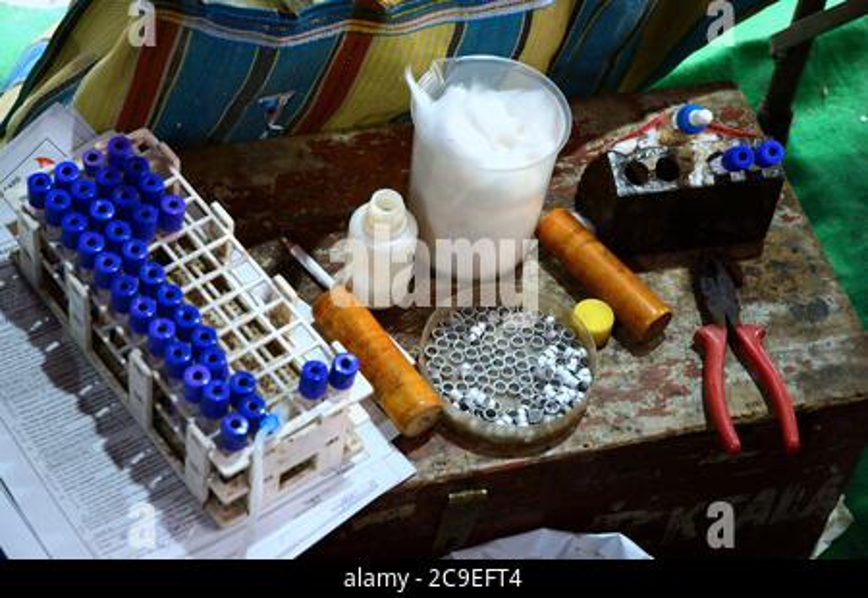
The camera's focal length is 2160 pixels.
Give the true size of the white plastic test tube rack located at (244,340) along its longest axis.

0.24 m.

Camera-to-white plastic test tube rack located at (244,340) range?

1.26 m.

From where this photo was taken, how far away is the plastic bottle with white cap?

1.33 m.

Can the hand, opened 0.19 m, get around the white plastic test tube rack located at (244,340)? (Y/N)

Y.

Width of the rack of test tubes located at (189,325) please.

0.11 m.

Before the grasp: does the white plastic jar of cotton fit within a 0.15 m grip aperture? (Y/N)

Y.

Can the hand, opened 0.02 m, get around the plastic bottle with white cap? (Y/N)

N.

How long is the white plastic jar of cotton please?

0.14 m.

